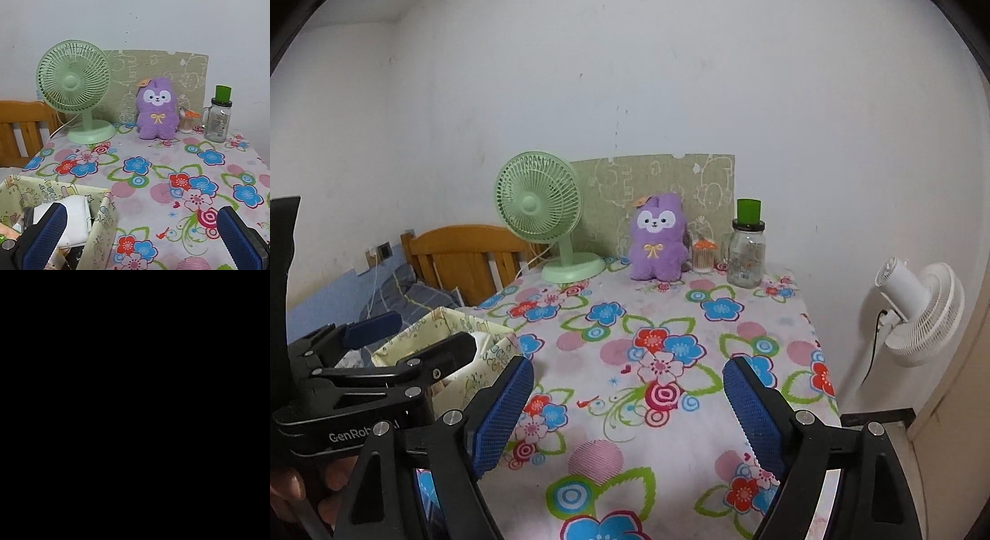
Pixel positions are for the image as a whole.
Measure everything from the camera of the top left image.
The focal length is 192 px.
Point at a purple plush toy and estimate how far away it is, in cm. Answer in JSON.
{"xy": [156, 108], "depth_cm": 60.2}
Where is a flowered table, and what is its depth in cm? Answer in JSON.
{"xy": [200, 183], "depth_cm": 43.3}
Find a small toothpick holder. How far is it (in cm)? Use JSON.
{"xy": [186, 122], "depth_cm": 65.5}
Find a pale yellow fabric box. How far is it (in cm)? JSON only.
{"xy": [94, 233], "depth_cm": 20.6}
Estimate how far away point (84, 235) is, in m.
0.213
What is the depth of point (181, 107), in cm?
70.2
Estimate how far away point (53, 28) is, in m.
0.568
